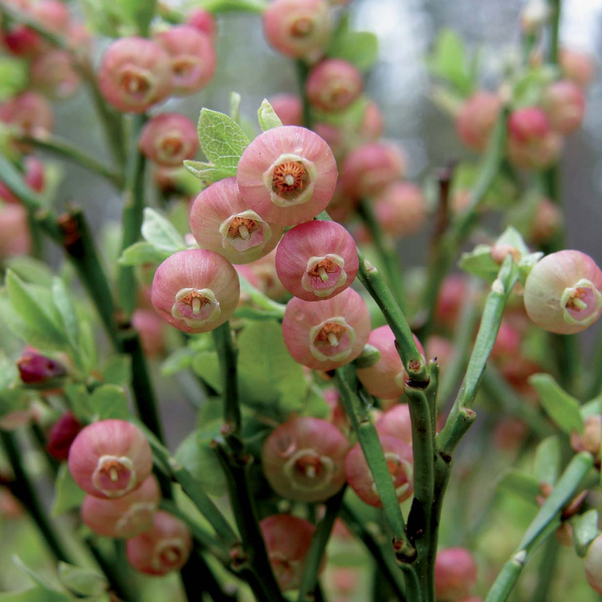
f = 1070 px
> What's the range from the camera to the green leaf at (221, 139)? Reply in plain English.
Looks like 65 mm.
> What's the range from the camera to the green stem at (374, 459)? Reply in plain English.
Looks like 68 mm.
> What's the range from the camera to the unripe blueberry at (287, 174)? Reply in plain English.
Looks like 61 mm.
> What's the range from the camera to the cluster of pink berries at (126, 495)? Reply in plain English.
Looks like 76 mm.
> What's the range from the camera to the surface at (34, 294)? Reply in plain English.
Looks like 80 mm.
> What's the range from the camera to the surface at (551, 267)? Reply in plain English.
Looks like 69 mm.
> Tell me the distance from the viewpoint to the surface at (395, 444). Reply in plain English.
Roughly 72 mm.
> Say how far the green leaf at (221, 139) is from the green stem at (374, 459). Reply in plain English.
Around 22 mm.
